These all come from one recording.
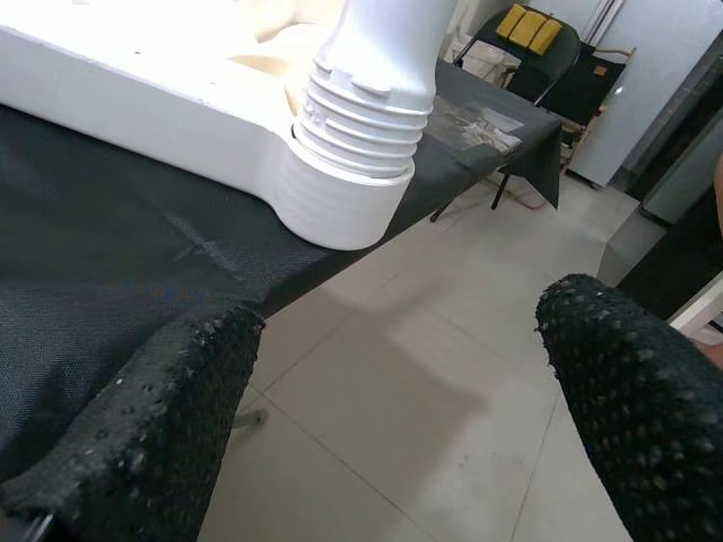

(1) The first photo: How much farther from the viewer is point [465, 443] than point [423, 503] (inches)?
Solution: 5.4
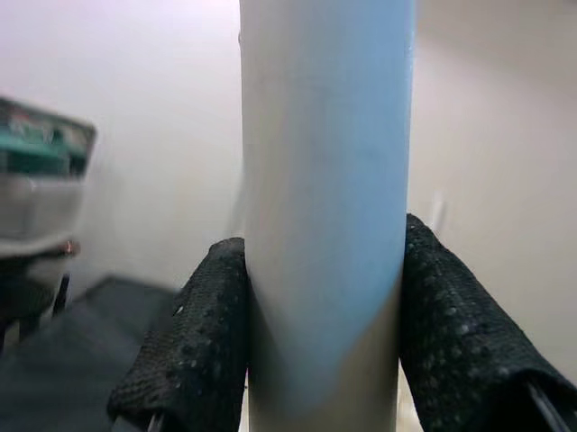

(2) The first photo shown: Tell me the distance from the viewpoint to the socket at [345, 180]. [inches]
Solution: 7.9
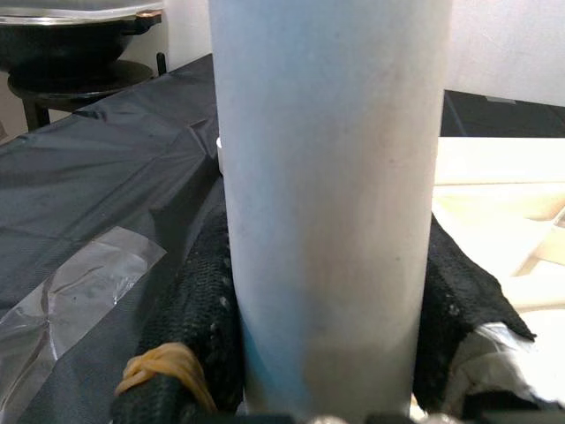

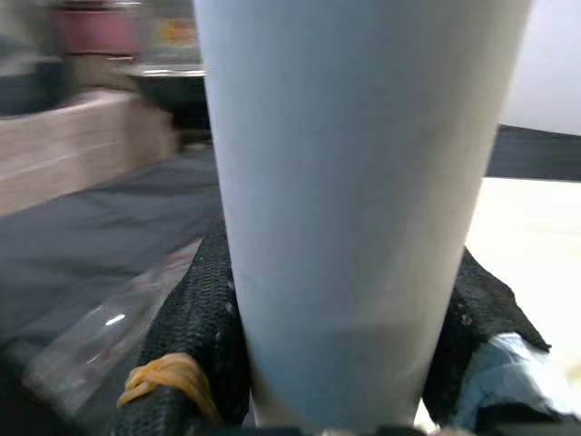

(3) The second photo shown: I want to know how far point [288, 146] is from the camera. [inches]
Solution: 2.6
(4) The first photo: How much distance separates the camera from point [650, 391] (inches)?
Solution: 2.6
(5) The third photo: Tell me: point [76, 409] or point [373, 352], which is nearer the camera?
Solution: point [373, 352]
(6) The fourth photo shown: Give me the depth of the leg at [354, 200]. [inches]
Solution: 2.0
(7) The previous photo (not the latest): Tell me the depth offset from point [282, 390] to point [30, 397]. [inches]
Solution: 4.1
